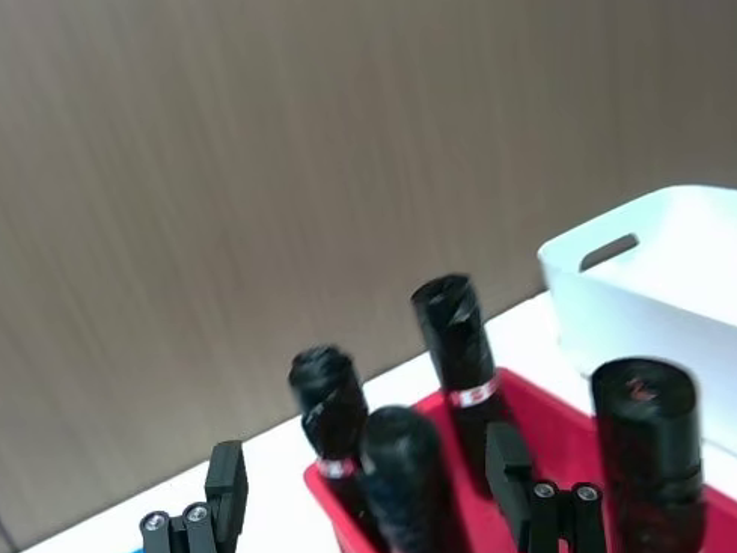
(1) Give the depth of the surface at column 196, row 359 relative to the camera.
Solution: 52.4 centimeters.
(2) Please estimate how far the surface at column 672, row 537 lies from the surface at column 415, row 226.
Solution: 37.3 centimeters.
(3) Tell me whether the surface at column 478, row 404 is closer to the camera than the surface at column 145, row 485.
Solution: Yes.
